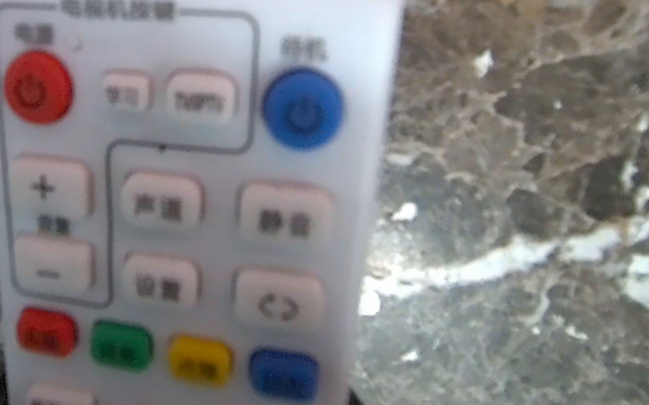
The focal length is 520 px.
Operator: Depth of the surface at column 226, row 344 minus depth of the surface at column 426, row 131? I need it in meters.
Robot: -0.044
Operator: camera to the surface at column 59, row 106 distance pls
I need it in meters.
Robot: 0.054
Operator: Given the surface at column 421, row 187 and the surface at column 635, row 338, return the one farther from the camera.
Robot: surface at column 635, row 338
